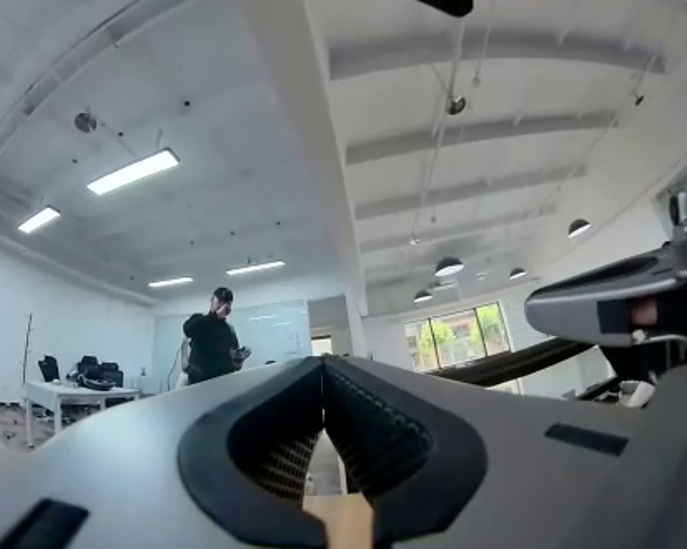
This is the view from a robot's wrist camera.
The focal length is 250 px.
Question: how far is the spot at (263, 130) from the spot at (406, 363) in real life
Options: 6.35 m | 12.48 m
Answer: 6.35 m

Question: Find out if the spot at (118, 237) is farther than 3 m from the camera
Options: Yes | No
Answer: Yes

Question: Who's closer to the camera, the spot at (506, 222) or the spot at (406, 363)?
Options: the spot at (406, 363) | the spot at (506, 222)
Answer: the spot at (506, 222)

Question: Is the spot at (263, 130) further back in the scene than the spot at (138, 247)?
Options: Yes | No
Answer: No

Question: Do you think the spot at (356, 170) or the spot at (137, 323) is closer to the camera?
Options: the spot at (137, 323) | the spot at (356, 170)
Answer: the spot at (356, 170)

